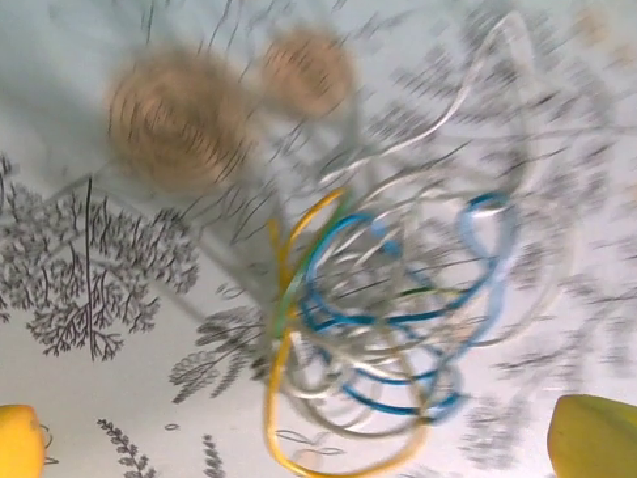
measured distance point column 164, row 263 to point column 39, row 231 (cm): 3
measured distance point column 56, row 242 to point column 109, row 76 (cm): 5
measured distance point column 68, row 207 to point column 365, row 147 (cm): 9
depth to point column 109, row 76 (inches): 5
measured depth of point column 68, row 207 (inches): 5
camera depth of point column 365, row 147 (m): 0.16
